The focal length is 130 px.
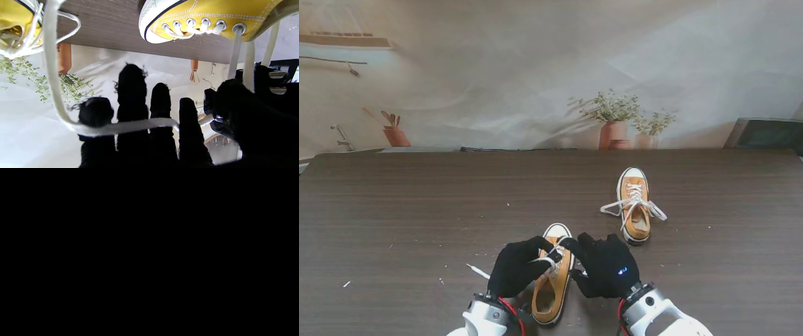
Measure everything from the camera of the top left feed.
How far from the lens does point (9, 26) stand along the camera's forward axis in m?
0.14

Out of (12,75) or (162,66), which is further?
(162,66)

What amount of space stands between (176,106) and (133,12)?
0.57 m

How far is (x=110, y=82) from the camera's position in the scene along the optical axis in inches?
20.17

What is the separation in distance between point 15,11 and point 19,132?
406 mm

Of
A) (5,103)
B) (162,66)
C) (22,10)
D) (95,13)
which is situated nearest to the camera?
(22,10)

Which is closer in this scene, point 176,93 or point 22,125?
point 22,125

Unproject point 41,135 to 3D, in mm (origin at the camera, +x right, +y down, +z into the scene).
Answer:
(-347, 159, 406)

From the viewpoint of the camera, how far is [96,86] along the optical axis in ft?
1.61

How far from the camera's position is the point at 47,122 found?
1.364 feet

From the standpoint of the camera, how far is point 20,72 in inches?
14.79

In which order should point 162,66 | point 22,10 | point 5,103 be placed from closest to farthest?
point 22,10 → point 5,103 → point 162,66

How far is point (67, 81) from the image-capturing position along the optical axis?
0.44 m

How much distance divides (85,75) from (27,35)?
0.31 metres

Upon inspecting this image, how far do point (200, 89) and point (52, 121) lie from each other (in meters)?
0.72

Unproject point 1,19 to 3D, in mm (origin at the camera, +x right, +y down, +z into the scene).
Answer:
(-157, -72, 132)

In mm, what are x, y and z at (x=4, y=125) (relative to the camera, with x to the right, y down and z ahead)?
(-416, 113, 358)

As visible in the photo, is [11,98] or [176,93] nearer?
[11,98]

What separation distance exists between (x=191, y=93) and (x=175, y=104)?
0.12 metres

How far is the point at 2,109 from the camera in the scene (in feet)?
1.18

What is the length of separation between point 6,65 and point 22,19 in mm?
338

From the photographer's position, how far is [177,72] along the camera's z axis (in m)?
0.66

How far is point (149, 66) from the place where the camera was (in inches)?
22.72
